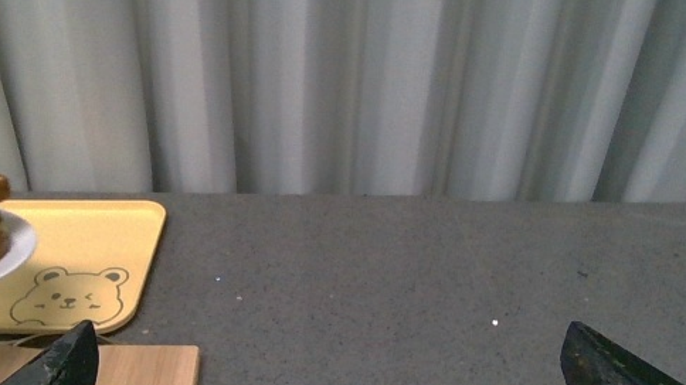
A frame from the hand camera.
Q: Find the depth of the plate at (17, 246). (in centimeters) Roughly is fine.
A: 43
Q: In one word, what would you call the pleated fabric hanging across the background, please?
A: Curtain
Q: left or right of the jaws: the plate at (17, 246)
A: left
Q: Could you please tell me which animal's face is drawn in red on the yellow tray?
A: The bear's outline is dark, not red.
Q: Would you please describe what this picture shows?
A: A yellow tray with a winking bear design and part of a white plate sits at the left of a dark speckled surface, with a wooden board in front of it, a grey curtain behind, and dark gripper tips at the lower edges.
